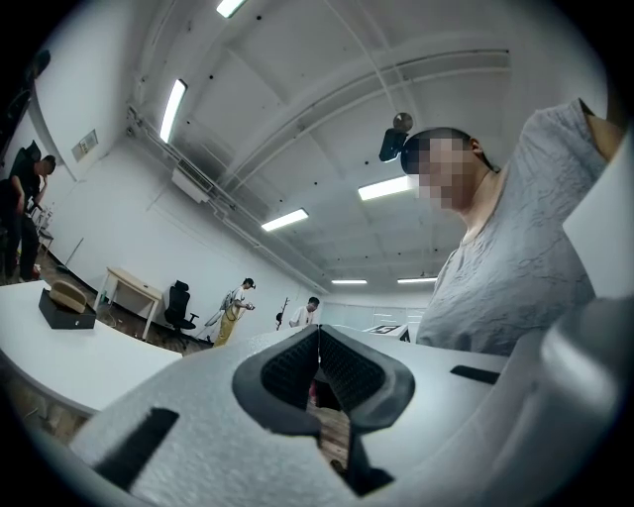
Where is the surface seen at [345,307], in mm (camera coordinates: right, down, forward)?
(1071, 2144, 5448)

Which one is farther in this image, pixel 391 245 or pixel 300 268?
pixel 300 268

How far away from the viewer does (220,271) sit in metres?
3.315

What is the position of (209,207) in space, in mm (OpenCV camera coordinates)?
(-2703, -1103, 3234)

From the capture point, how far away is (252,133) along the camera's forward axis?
1.920 meters

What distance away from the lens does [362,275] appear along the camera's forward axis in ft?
18.625

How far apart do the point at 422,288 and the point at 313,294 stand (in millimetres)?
4020

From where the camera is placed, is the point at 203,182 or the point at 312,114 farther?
the point at 203,182

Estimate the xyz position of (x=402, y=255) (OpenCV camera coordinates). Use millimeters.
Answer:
(2571, 145, 4151)

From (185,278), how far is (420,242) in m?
5.664

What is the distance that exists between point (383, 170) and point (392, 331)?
2650 mm

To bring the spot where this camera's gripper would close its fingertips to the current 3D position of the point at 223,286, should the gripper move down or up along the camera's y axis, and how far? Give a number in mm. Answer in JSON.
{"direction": "down", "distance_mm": 830}

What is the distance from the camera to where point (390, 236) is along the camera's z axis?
3.573 m

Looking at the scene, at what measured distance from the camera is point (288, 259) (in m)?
4.957

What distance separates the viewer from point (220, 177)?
2.748 metres

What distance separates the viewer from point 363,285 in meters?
5.552

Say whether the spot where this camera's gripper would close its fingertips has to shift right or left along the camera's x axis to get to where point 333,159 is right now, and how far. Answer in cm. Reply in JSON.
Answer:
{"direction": "right", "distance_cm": 26.3}

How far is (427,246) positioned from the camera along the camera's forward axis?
11.358ft

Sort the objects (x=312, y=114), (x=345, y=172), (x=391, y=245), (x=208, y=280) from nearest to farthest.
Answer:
(x=312, y=114), (x=345, y=172), (x=208, y=280), (x=391, y=245)

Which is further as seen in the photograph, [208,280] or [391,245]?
[391,245]

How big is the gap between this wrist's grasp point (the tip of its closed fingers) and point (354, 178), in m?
2.808

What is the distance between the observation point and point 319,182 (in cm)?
273.6

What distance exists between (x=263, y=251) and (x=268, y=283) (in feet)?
3.377

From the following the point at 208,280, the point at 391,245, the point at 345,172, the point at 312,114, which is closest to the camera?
the point at 312,114

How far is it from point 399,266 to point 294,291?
374.9 cm

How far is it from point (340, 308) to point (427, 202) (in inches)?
180.40

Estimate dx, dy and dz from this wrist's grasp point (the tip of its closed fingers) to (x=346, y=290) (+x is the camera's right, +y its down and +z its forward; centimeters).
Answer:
(115.4, 152.1, 569.1)
